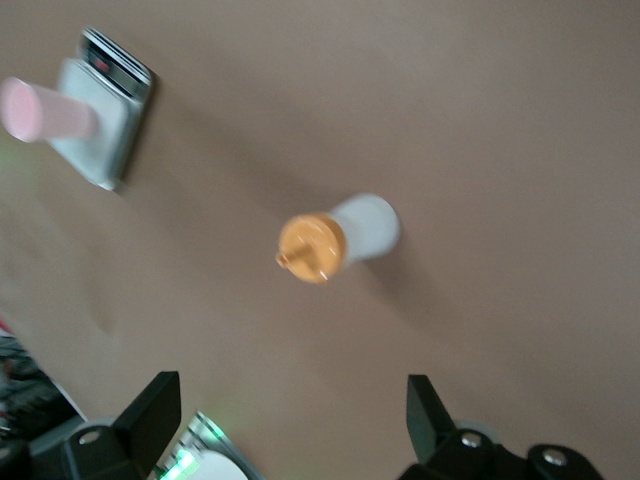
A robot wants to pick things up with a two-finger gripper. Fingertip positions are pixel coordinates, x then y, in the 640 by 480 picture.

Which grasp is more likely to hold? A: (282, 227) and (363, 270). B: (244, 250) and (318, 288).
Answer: A

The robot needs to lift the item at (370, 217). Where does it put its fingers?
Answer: [[311, 201], [342, 284]]

